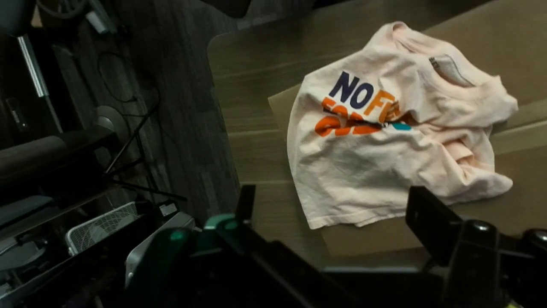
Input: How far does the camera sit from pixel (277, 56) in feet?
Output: Roughly 2.7ft.
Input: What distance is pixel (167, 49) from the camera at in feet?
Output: Roughly 6.0ft.
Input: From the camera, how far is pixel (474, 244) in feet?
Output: Roughly 0.3ft.
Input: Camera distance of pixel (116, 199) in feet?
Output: Roughly 8.6ft.
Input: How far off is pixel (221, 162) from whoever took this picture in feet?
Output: Roughly 6.6ft.
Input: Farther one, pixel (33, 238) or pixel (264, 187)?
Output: Pixel (33, 238).
